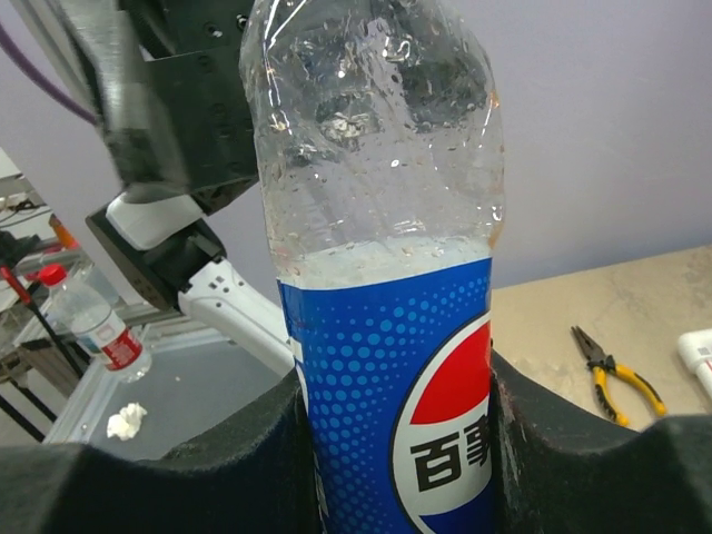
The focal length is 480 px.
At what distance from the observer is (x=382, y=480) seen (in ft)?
0.34

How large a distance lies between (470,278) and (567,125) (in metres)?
0.57

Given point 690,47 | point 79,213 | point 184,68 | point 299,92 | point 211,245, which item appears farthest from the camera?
point 79,213

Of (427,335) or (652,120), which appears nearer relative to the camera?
(427,335)

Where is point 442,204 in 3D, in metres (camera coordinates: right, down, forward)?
(0.019, -0.013, 0.102)

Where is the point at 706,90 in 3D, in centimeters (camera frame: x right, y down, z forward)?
(42.5, -21.4, 54.8)

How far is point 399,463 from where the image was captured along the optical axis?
4.03 inches

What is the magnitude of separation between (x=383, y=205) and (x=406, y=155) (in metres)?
0.01

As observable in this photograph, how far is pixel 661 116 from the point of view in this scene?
1.864ft

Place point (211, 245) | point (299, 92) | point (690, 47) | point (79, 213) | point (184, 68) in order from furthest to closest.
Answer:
point (79, 213) → point (690, 47) → point (211, 245) → point (184, 68) → point (299, 92)

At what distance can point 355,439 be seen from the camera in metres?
0.10

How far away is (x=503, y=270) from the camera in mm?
706

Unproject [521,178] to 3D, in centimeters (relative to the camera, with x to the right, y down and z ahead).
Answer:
(22.0, -11.8, 62.6)

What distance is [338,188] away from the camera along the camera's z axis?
9.9cm

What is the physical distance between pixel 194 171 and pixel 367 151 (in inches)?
4.90

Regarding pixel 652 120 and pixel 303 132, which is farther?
pixel 652 120

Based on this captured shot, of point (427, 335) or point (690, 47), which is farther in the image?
point (690, 47)

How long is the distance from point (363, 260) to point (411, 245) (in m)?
0.01

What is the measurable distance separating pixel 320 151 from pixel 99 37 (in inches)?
4.50

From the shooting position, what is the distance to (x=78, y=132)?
660 millimetres

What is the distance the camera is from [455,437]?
10.3cm

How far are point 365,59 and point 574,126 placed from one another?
57.7 cm

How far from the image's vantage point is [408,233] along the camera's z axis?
10.0 centimetres
